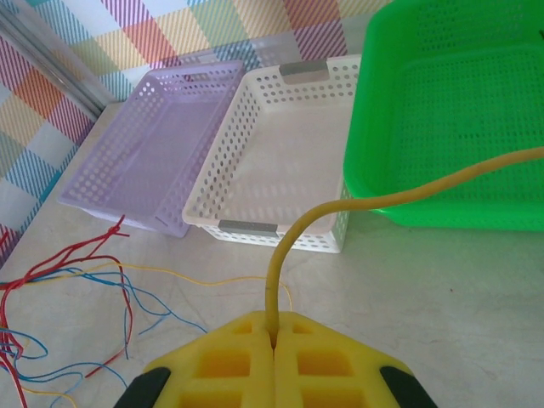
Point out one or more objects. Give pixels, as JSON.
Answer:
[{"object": "yellow cable", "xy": [280, 246]}]

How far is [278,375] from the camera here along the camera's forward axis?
0.199 ft

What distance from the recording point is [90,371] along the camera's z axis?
0.47 m

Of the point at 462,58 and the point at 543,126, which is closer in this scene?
the point at 543,126

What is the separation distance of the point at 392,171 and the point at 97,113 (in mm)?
819

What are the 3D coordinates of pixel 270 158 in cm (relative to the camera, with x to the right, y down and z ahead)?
(0.4, -7.7, 55.2)

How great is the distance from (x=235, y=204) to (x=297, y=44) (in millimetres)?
331

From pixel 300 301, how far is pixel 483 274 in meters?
0.20

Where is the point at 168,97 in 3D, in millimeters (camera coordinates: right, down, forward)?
(-224, -243, 751)

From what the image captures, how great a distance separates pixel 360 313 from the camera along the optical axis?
376 millimetres

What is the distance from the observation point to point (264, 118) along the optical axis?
1.994ft

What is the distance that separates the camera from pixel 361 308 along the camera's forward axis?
0.38m

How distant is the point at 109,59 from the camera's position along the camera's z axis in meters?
0.76

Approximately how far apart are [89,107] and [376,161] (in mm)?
810

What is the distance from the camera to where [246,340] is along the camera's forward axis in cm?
7.4

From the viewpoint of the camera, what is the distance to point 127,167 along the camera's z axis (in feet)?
2.26

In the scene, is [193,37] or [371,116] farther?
[193,37]

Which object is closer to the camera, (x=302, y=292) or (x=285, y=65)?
(x=302, y=292)
